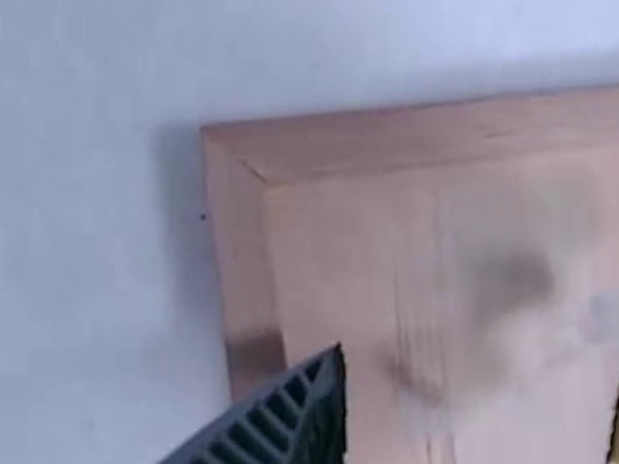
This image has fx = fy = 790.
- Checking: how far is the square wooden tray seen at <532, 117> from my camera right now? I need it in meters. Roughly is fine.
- 0.13 meters
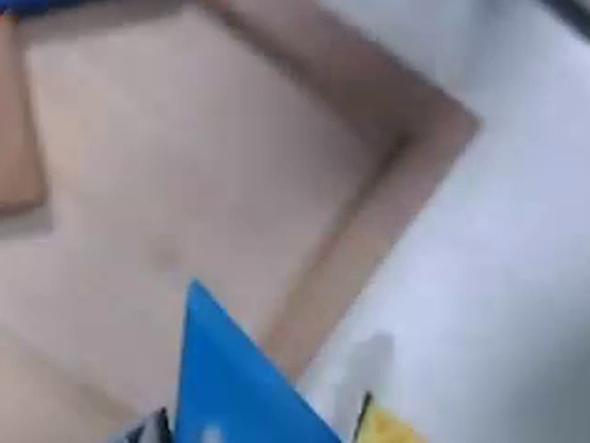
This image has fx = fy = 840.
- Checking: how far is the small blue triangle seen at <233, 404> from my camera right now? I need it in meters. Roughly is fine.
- 0.12 meters
